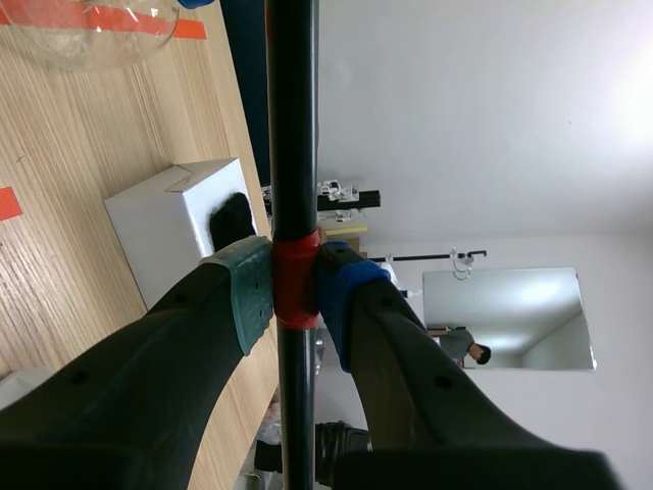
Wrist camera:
**Along the viewing direction, how far away is the spot at pixel (494, 218) in metres? Roughly is fine.**
2.38 meters

**the camera and the spot at pixel (120, 116) more than 0.2 meters apart? Reply YES or NO.**
YES

**What is the range offset of the spot at pixel (624, 444) behind the spot at pixel (170, 102) in metres? Roughly is fine.**
1.60 meters

**How far from the spot at pixel (624, 444) is the spot at pixel (494, 218) in metres? Roughly is fine.**
1.34 meters

**What distance is the spot at pixel (233, 459) from the camera at in metres? Roughly is fine.**
0.52 meters

**Find the real distance, not the image one, between the spot at pixel (138, 131) and the spot at pixel (233, 459). Give it in metres. Roughly is fine.**
0.42 meters

